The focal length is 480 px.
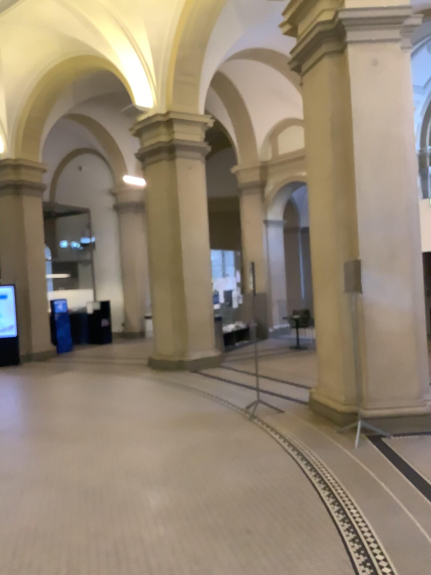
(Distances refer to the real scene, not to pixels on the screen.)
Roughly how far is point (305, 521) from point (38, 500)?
198 centimetres

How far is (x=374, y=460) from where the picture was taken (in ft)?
13.3

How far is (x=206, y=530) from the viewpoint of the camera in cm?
309

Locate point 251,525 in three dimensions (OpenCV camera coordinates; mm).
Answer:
(238, 1574, 3111)

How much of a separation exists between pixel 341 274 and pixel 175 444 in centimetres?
235

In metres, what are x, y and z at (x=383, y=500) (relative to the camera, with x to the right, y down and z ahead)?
(1.18, 1.53, 3.35)

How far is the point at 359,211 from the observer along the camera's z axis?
16.2 feet

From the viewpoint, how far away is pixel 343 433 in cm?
475

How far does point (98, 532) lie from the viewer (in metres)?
3.14

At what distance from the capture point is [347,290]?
4797mm

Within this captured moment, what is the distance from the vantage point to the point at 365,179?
4.99 m

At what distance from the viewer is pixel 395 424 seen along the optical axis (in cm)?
486

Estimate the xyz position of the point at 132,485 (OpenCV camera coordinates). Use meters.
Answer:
(-0.65, 1.61, 3.81)

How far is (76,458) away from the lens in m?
4.43
